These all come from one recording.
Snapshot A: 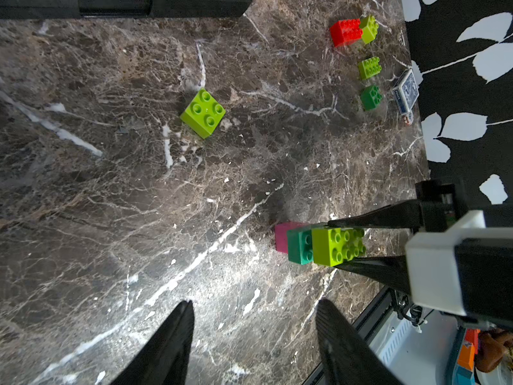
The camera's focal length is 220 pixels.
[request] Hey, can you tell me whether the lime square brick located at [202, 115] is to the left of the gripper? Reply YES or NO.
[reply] YES
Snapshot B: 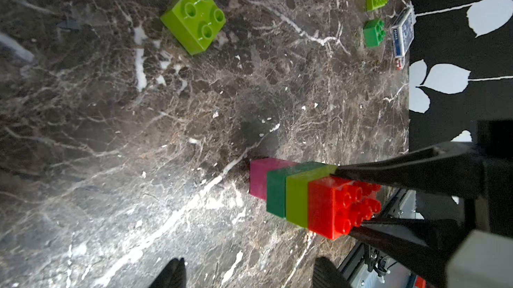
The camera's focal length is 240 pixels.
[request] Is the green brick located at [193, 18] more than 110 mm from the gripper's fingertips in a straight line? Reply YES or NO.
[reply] YES
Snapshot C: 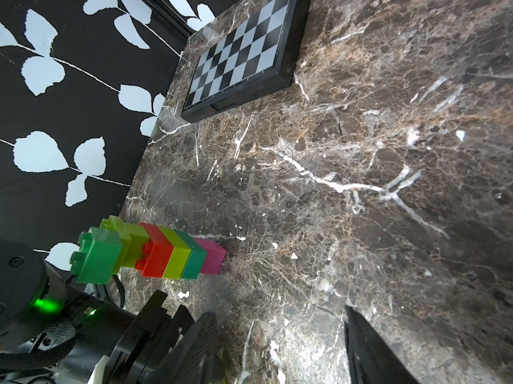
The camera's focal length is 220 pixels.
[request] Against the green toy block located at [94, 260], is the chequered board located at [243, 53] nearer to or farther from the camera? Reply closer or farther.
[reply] Farther
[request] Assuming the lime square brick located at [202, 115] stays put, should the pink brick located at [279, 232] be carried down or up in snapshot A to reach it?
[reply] Up
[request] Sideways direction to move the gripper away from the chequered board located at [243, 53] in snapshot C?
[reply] Right
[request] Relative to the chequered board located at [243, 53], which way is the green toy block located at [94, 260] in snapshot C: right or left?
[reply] Left
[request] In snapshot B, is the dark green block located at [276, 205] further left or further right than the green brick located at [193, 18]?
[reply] Right
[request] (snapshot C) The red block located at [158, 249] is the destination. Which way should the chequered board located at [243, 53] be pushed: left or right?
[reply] Left
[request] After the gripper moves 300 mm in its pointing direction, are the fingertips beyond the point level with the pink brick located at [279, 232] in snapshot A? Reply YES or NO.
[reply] YES
